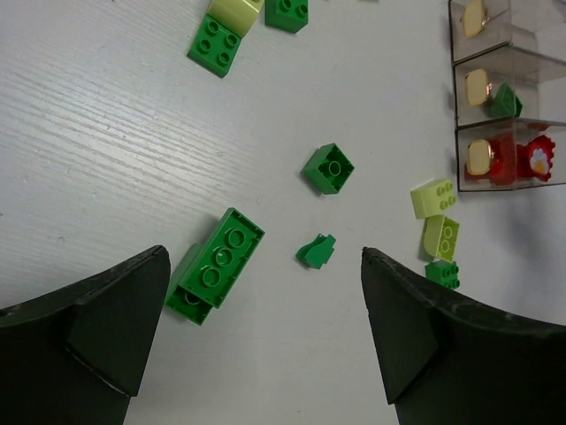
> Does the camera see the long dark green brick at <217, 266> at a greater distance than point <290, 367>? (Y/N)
N
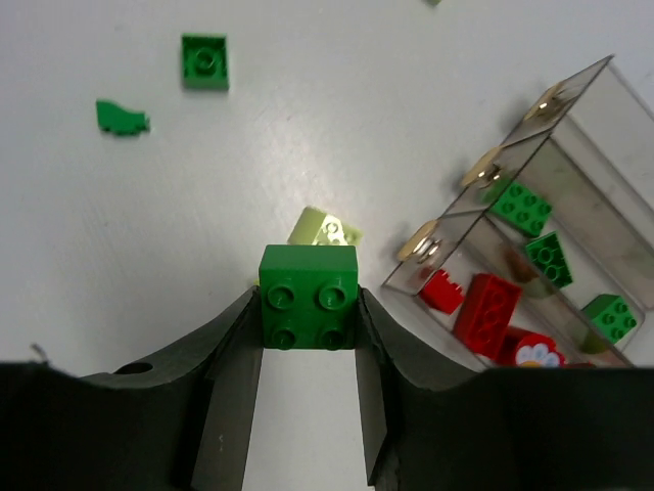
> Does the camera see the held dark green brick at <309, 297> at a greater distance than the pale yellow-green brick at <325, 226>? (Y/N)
N
